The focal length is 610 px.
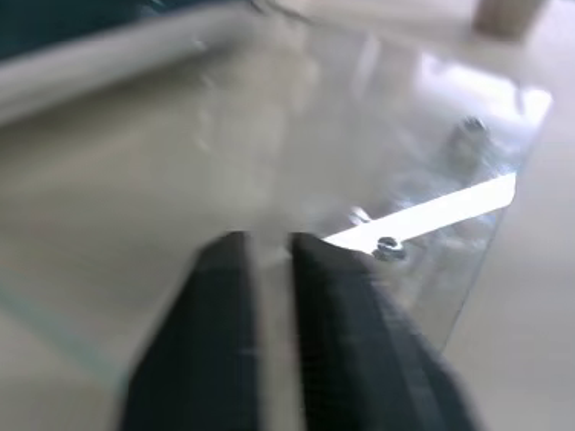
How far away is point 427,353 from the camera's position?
0.236ft

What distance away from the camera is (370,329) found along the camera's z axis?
2.78 inches

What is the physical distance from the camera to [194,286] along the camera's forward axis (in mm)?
80

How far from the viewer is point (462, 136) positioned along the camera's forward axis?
31.3cm

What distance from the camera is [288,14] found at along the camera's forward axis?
41.6cm
